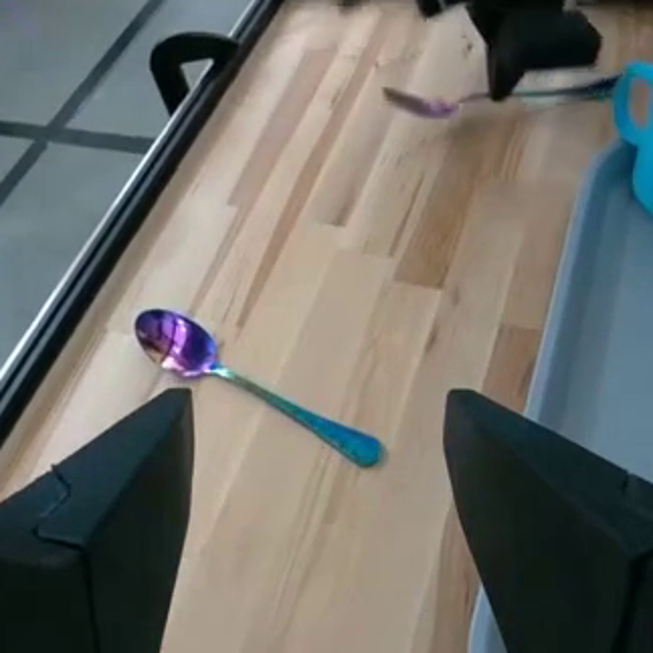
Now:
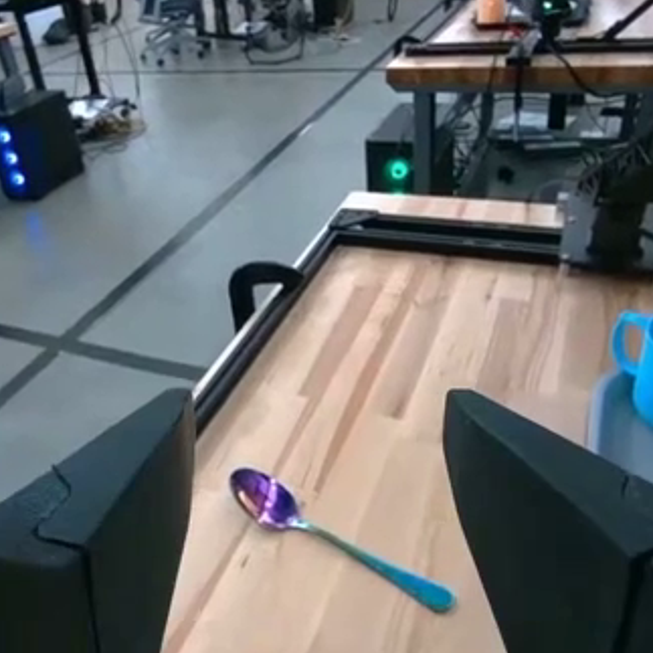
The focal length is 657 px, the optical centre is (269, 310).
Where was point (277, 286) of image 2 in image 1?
[208, 62]
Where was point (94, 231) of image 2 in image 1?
out of view
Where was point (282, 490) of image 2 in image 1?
[195, 330]
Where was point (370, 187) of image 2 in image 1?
out of view
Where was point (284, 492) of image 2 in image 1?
[198, 332]
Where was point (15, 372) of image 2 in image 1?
[7, 170]
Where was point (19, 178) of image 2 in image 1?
out of view
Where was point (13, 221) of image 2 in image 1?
out of view
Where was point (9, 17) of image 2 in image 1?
out of view
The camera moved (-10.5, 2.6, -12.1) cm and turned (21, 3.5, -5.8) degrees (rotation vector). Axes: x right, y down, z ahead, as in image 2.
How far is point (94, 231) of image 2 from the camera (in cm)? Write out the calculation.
In image 1: out of view, so can't triangulate
Estimated depth: about 311.9 cm
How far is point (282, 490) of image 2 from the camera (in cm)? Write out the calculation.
In image 1: (195, 330)
Lens distortion: small
Without the rotation = (195, 330) rotated by (-21, -3.5, 5.8) degrees = (131, 576)
Disparity in x = 131 - 282 = -151 px
Pixels from centre = 131 - 269 = -138 px
Depth = (focal length * move right - pixels from centre * move ahead) / disparity = (657 * (-10.5) - (-138) * (-12.1)) / (-151) = (-6898.5 - 1669.8) / (-151) = -8568.3 / (-151) = 56.7 cm
